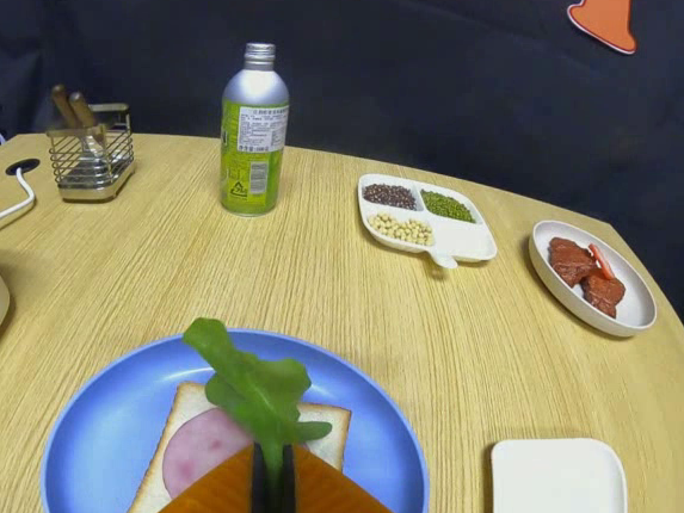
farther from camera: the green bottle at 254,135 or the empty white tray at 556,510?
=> green bottle
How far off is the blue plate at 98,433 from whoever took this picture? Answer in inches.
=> 6.2
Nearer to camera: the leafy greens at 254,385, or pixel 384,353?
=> leafy greens at 254,385
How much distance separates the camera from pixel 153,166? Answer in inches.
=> 18.4
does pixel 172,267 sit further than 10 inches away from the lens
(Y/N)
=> Y
